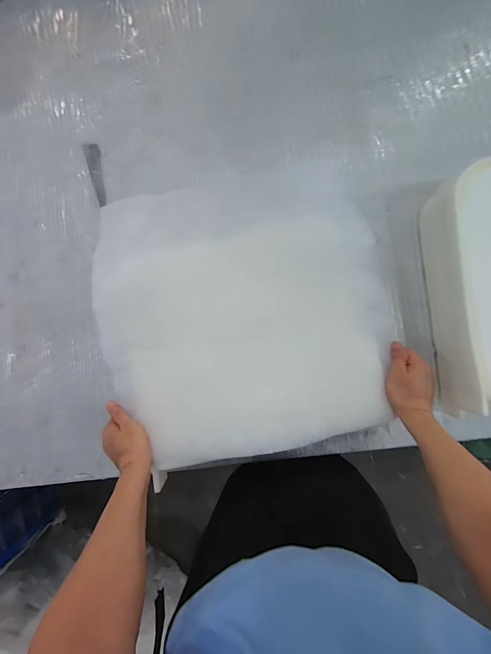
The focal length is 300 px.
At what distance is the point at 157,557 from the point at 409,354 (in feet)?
4.031

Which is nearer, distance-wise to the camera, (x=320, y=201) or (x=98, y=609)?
(x=98, y=609)

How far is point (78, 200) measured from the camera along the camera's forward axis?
628 millimetres

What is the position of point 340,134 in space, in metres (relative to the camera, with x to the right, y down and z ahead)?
(0.195, -0.397, 0.624)

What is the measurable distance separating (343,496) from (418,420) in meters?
0.220

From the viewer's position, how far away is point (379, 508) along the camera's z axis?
56.4 cm

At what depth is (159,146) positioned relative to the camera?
24.67 inches

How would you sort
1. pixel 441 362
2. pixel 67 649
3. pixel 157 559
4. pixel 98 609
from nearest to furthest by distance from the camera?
pixel 67 649 < pixel 98 609 < pixel 441 362 < pixel 157 559

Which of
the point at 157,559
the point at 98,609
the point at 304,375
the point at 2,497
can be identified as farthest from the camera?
the point at 157,559

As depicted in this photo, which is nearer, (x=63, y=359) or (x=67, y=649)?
(x=67, y=649)

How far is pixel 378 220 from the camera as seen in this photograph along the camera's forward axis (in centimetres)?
60.5

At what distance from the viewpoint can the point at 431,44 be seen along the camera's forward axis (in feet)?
1.993

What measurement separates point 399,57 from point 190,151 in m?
0.466

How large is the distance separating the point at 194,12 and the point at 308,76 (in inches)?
10.82

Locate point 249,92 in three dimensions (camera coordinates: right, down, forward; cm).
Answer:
(0.8, -48.0, 61.5)

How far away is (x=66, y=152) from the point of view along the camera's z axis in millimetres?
625

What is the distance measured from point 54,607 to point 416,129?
922 mm

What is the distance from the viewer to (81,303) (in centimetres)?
63.9

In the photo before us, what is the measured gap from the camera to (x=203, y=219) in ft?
1.885

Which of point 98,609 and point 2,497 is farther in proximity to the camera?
point 2,497

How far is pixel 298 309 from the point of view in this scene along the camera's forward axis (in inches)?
21.06

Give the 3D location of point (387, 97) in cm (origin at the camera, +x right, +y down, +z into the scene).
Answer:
(28.8, -46.7, 61.4)

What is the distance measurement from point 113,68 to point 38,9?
0.694ft
